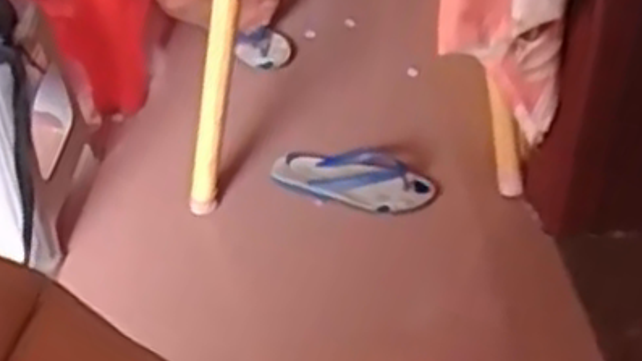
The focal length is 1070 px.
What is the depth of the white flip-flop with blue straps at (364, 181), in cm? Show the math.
Edges: (279, 158), (436, 197)
True span ≈ 25.0 cm
Span in pixels = √((436 − 279)² + (197 − 158)²) = 162 px
Depth = focal length × true span / span in pixels = 1070 × 25.0 / 162 = 165.1 cm
